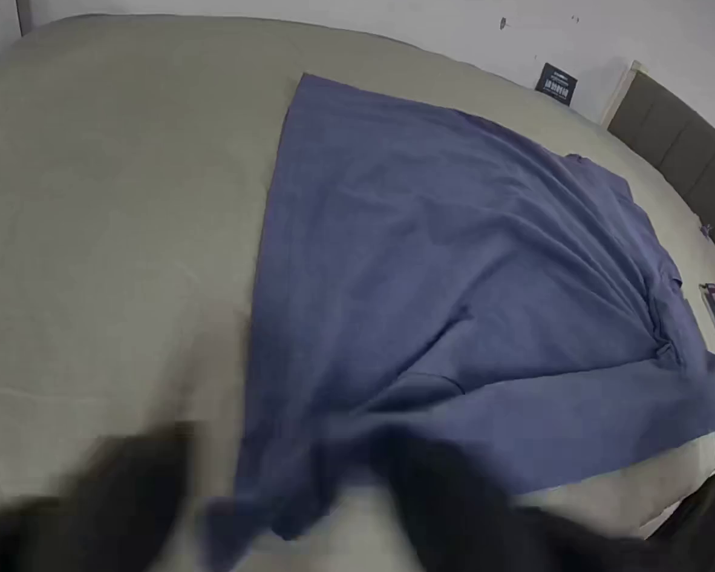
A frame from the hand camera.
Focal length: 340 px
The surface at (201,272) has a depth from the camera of 0.186 meters.
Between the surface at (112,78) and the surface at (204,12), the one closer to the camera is the surface at (112,78).
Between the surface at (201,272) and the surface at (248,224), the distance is 0.051 meters.
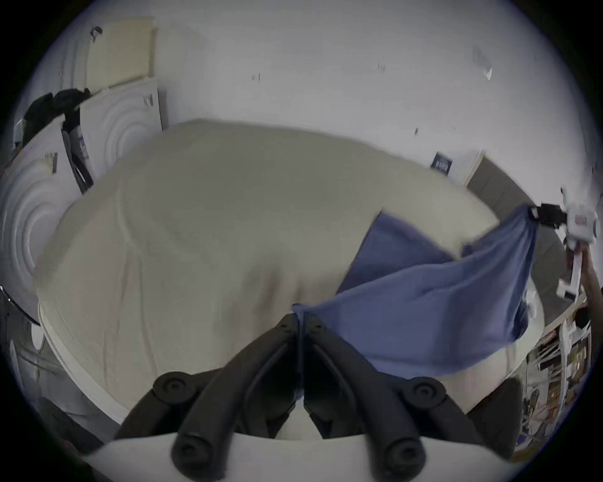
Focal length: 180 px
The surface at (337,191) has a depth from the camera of 0.428 meters.
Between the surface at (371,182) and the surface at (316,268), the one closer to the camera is the surface at (316,268).
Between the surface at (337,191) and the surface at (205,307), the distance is 0.378 meters.
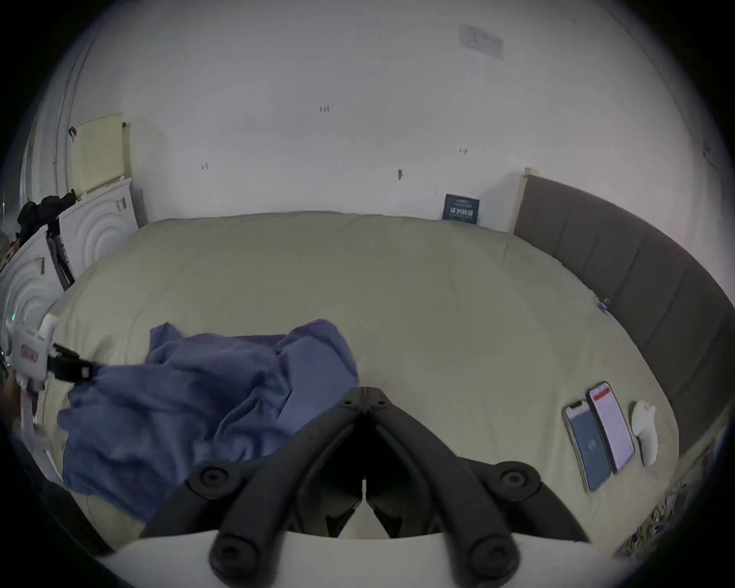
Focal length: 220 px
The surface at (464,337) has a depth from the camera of 0.310 meters.
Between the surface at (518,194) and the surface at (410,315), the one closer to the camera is the surface at (410,315).
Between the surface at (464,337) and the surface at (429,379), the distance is 0.101 meters.
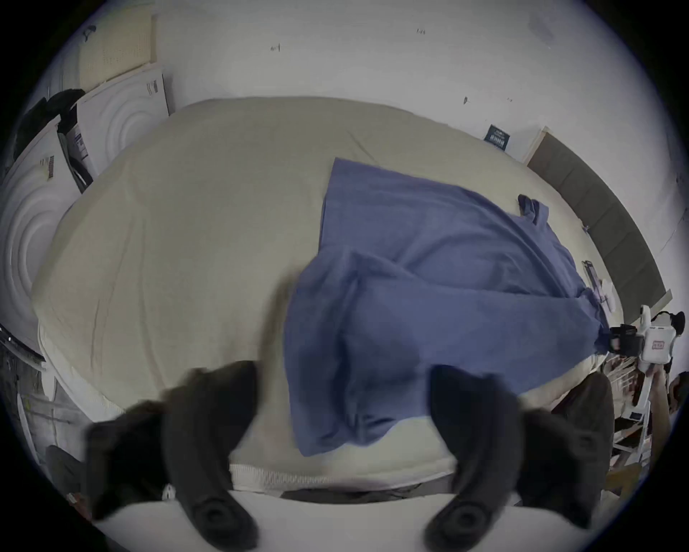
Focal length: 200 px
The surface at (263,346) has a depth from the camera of 0.144 meters.
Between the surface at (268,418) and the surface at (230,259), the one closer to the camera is the surface at (268,418).
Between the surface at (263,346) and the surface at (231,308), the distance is 0.044 meters.
